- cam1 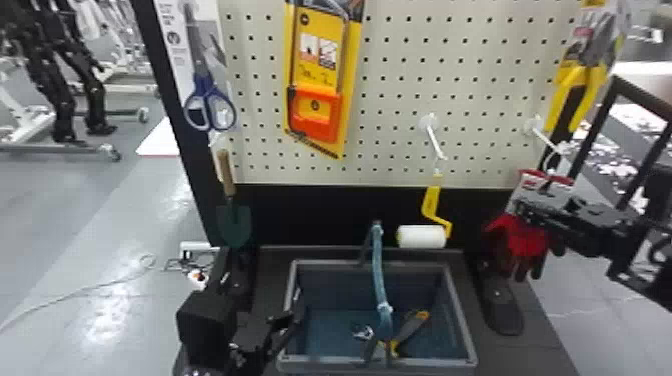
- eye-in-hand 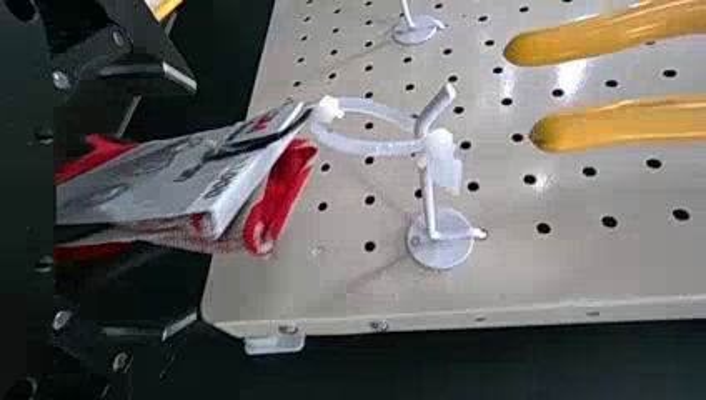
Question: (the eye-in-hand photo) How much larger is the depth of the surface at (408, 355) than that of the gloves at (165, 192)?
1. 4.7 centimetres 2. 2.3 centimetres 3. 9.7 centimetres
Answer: 3

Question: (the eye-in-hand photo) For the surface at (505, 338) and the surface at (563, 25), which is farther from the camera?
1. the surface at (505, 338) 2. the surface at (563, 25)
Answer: 1

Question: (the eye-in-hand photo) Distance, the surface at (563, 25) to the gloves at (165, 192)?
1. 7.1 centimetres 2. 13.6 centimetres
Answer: 2

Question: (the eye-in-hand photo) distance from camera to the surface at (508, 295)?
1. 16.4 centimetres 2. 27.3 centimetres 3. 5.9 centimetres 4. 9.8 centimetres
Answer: 1

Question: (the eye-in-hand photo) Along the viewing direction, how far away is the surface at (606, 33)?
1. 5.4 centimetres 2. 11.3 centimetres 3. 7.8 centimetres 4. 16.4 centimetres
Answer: 2

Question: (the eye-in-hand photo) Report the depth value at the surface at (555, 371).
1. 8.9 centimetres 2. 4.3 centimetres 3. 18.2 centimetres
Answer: 3

